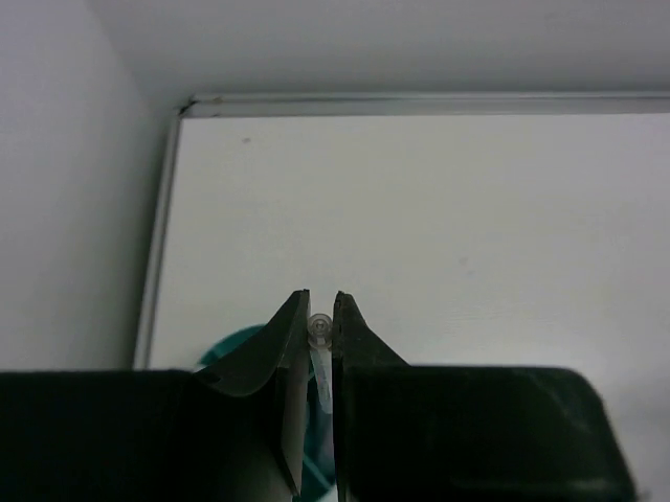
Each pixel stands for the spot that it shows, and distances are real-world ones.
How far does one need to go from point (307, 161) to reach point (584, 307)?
372mm

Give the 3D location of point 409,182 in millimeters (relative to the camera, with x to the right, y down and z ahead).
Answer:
(90, -87, 519)

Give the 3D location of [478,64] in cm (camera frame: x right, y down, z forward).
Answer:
(19.3, -25.8, 56.2)

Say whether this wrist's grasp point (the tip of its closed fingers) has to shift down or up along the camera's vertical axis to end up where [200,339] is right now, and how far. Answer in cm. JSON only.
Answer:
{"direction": "down", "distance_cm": 7.6}

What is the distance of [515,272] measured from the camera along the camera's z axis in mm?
475

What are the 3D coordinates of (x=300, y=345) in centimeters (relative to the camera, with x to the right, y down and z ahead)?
(-0.9, 2.2, 9.8)

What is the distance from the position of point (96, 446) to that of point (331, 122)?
555 mm

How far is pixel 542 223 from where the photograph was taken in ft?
1.643

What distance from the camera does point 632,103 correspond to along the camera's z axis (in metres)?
0.585

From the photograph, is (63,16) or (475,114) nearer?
(63,16)

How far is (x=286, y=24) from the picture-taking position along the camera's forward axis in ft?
1.637

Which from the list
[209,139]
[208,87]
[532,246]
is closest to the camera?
[532,246]

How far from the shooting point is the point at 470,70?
571 millimetres

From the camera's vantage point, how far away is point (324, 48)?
1.747 feet

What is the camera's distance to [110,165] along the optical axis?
0.517 m

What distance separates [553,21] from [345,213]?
1.153 feet

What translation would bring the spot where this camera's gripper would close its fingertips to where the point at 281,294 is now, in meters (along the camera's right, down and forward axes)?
(-0.058, 0.030, 0.310)

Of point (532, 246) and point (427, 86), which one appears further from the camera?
point (427, 86)

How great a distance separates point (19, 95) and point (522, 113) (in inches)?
23.03

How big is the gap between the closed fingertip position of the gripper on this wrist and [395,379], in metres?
0.117

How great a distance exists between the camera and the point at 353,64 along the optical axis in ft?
1.833

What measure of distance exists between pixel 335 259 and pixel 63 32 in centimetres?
37.5

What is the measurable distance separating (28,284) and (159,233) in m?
0.155

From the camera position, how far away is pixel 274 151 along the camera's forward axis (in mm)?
533

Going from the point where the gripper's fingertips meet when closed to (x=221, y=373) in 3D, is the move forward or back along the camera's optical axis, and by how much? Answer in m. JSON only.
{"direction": "back", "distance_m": 0.073}

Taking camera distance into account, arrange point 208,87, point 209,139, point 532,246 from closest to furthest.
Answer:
point 532,246, point 209,139, point 208,87

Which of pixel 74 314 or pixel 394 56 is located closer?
pixel 74 314
